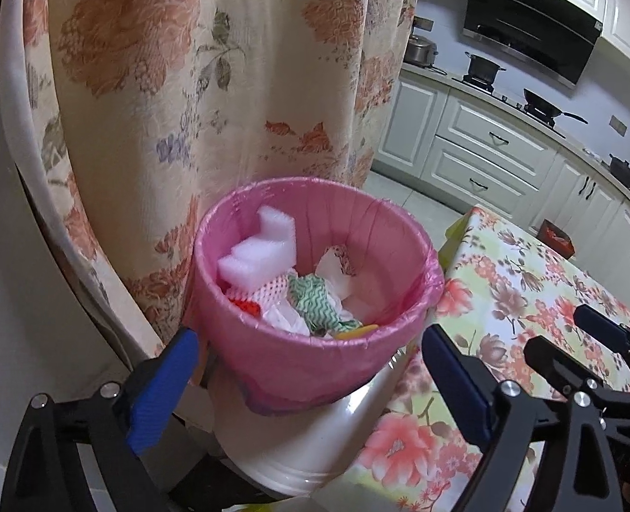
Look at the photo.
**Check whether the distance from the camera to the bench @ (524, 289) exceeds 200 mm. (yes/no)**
yes

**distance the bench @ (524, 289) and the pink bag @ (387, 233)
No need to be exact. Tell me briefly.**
Around 270 mm.

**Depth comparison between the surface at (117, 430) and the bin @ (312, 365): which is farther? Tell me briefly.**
Looks like the bin @ (312, 365).

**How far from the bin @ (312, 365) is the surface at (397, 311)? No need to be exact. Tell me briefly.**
That's roughly 125 mm.

